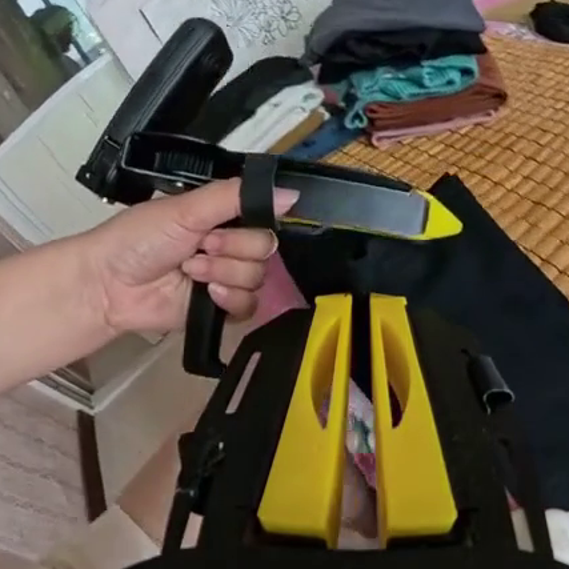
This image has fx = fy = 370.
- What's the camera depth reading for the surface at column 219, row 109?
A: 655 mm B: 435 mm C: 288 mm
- A: 655 mm
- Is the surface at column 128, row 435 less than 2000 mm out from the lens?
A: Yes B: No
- A: Yes
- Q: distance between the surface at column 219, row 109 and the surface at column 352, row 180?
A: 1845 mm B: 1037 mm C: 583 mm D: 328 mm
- C: 583 mm
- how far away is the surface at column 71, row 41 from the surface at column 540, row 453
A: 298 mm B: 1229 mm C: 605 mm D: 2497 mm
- B: 1229 mm
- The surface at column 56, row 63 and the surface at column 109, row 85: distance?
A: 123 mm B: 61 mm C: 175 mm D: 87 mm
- C: 175 mm
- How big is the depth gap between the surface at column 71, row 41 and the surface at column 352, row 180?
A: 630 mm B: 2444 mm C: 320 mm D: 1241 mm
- A: 630 mm
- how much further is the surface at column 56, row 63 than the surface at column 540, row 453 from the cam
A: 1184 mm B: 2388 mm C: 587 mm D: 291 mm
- C: 587 mm
